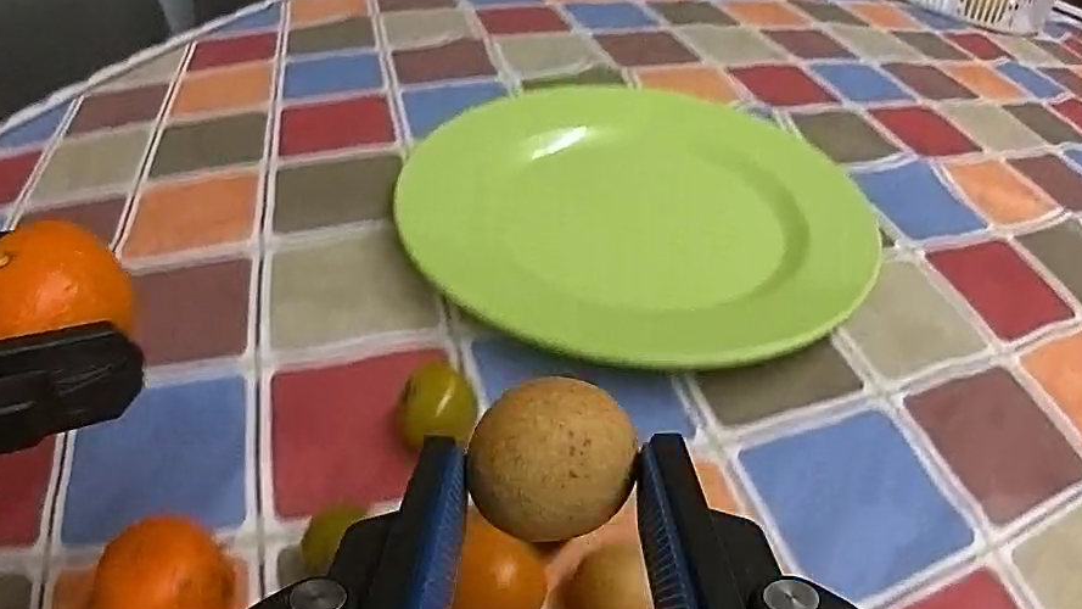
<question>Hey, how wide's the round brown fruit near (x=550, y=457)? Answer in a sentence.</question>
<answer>It measures about 3cm.</answer>
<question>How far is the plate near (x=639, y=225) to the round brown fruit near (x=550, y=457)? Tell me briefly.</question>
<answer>Estimated: 24cm.</answer>
